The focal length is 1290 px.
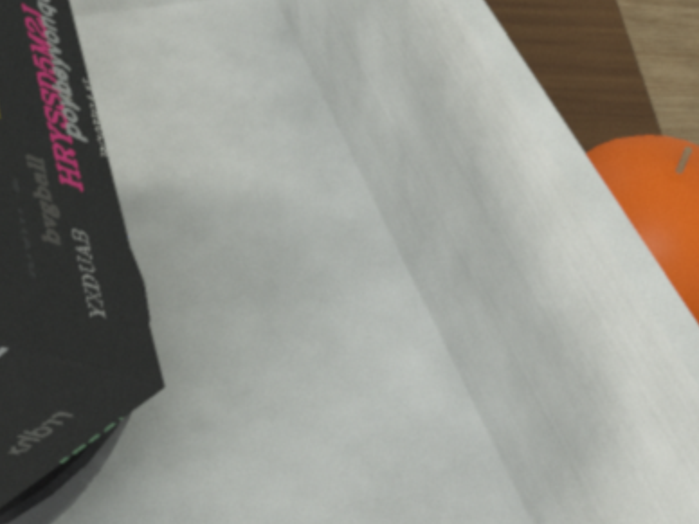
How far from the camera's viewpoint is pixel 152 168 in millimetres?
508

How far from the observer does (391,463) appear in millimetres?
430

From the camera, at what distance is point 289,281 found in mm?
477

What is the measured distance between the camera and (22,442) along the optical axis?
0.286 m

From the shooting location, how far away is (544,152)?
36.8 cm

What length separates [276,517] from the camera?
411 mm

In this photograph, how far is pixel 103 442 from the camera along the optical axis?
13.56 inches

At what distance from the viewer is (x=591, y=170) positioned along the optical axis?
363 mm

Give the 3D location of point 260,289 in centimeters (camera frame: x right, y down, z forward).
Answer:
(-3.3, 1.0, 47.3)

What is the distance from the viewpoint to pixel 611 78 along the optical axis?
23.02 inches
